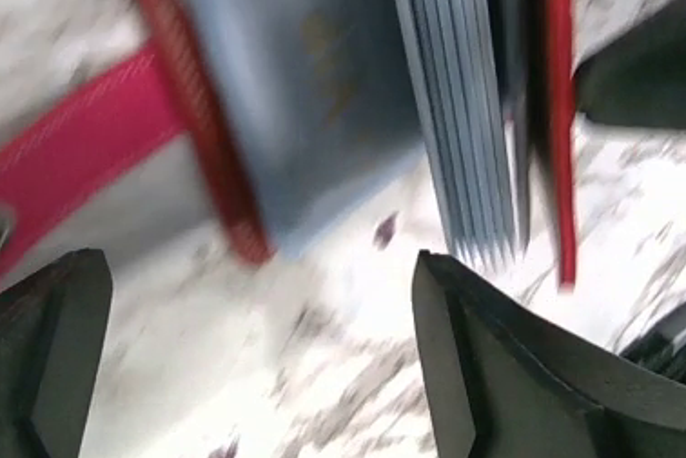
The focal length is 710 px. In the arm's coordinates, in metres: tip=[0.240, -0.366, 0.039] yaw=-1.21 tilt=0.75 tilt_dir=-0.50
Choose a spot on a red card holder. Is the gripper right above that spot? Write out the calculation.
Red card holder: pixel (158, 97)
Where the gripper would land: (202, 226)
Gap right in the image ~ -0.009 m
Gap up in the image ~ 0.033 m
Image right, in the arm's axes = (cos(yaw), sin(yaw)) = (cos(-1.21), sin(-1.21)) = (0.353, -0.936)
Image up, in the arm's axes = (-sin(yaw), cos(yaw)) = (0.936, 0.353)
Move = gap right * image right + gap up * image up = -0.009 * (0.353, -0.936) + 0.033 * (0.936, 0.353) = (0.028, 0.020) m
New position = tip + move = (0.240, -0.366) + (0.028, 0.020) = (0.268, -0.346) m
Length of the move = sqrt(0.028**2 + 0.020**2) = 0.034 m
Lined up (within 0.02 m)? 0.034 >= 0.02, so no
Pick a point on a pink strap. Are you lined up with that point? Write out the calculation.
Pink strap: pixel (117, 117)
Where the gripper would land: (202, 226)
Gap right in the image ~ -0.018 m
Gap up in the image ~ 0.031 m
Image right, in the arm's axes = (cos(yaw), sin(yaw)) = (cos(-1.21), sin(-1.21)) = (0.353, -0.936)
Image up, in the arm's axes = (-sin(yaw), cos(yaw)) = (0.936, 0.353)
Move = gap right * image right + gap up * image up = -0.018 * (0.353, -0.936) + 0.031 * (0.936, 0.353) = (0.023, 0.028) m
New position = tip + move = (0.240, -0.366) + (0.023, 0.028) = (0.263, -0.338) m
Length of the move = sqrt(0.023**2 + 0.028**2) = 0.036 m
Lined up (within 0.02 m)? 0.036 >= 0.02, so no
